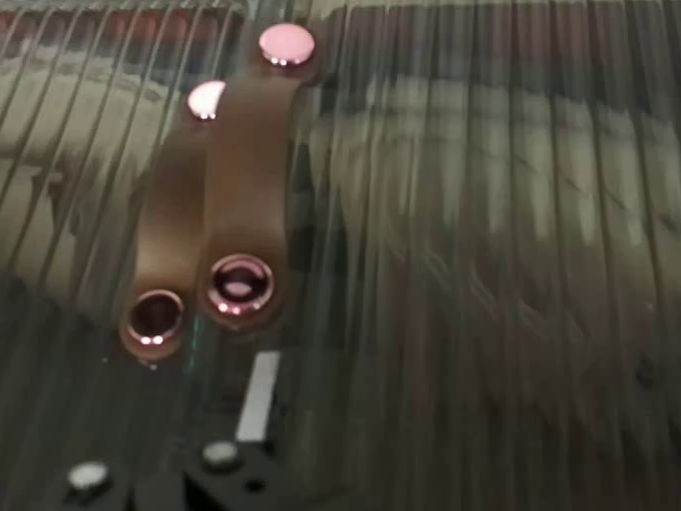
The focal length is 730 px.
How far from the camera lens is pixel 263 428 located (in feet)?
0.410

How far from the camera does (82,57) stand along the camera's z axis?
0.924ft

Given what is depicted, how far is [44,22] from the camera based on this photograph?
29.4 cm

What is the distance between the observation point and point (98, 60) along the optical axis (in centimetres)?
27.9

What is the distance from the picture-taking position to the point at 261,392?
0.136 metres

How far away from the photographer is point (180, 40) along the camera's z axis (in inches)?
10.96

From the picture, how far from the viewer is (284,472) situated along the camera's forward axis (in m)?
0.110
